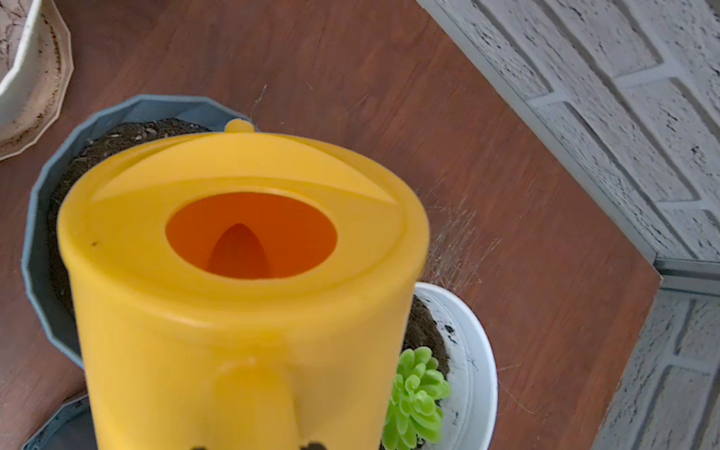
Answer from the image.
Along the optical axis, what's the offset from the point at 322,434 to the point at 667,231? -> 0.528 meters
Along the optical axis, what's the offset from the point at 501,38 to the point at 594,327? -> 0.087 meters
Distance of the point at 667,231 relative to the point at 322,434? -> 0.631 meters
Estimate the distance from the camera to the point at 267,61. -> 0.370 meters
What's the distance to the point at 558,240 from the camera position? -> 0.550 meters
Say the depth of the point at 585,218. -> 0.571 meters
